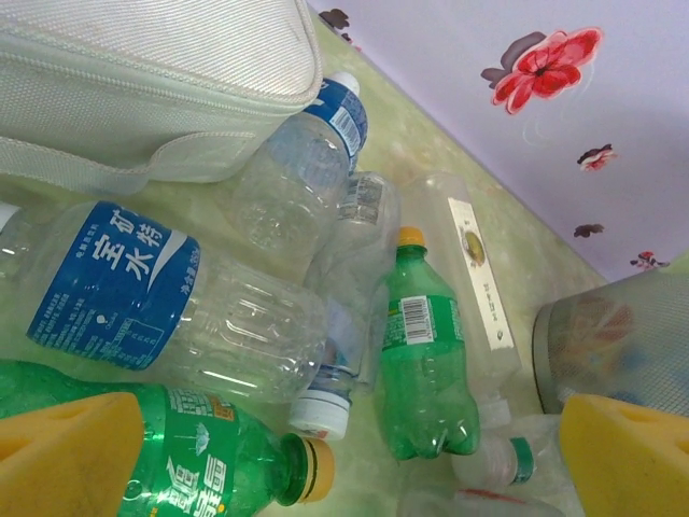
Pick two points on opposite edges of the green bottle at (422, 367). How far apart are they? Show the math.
Actual size: about 15.8 cm
Endpoints: (407, 227), (432, 457)
Apparent size = sqrt((432 - 407)^2 + (457 - 227)^2) = 231 px
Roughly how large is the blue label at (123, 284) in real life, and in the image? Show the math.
Actual size: about 5.9 cm
Endpoints: (87, 356), (155, 222)
Apparent size = sqrt((155 - 87)^2 + (356 - 222)^2) = 150 px
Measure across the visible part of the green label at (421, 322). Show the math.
Actual size: about 3.0 cm
Endpoints: (419, 297), (423, 343)
Apparent size = sqrt((423 - 419)^2 + (343 - 297)^2) = 46 px
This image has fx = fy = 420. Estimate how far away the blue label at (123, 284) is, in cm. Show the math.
Depth = focal length * actual size / apparent size = 420 * 5.9 / 150 = 16.5 cm
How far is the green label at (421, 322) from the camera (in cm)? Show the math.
Depth = focal length * actual size / apparent size = 420 * 3.0 / 46 = 27.4 cm
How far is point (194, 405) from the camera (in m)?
0.168
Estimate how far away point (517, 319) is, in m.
0.460
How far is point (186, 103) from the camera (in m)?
0.182
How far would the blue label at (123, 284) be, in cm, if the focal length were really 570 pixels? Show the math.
Depth = focal length * actual size / apparent size = 570 * 5.9 / 150 = 22.4 cm
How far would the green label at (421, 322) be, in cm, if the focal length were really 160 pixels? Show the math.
Depth = focal length * actual size / apparent size = 160 * 3.0 / 46 = 10.4 cm
